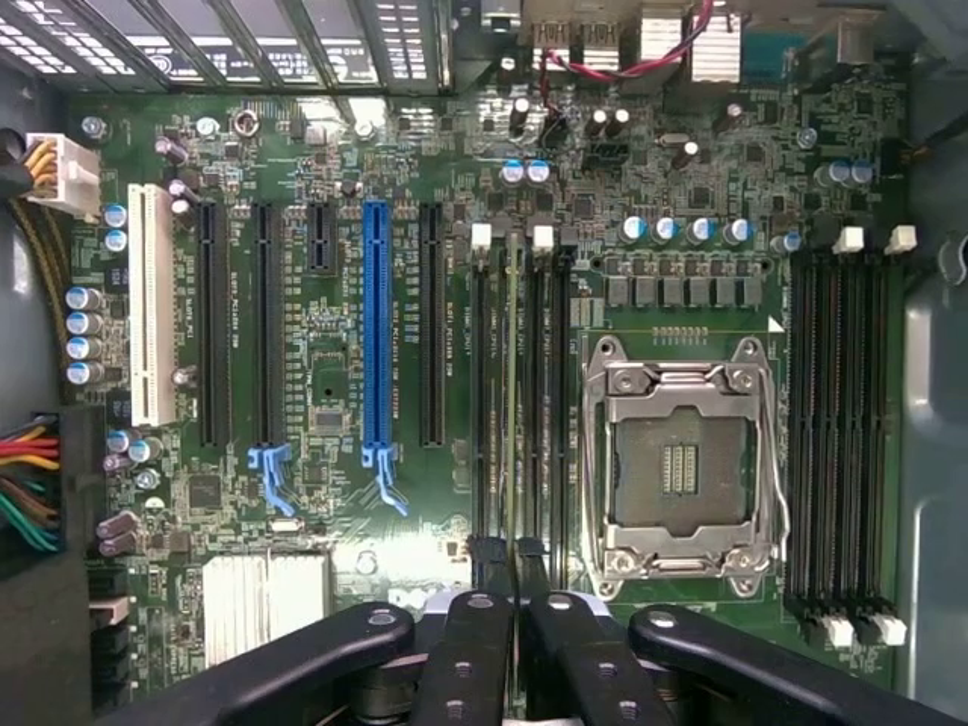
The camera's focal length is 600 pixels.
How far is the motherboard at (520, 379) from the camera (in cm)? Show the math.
Real size ≈ 32.0 cm
Endpoints: (78, 385), (899, 375)
Size in pixels = √((899 − 78)² + (385 − 375)²) = 821 px
Distance from the camera = focal length × real size ÷ size in pixels = 600 × 32.0 ÷ 821 = 23.4 cm
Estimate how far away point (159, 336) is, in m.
0.21
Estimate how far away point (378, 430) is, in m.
0.23
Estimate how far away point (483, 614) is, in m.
0.10
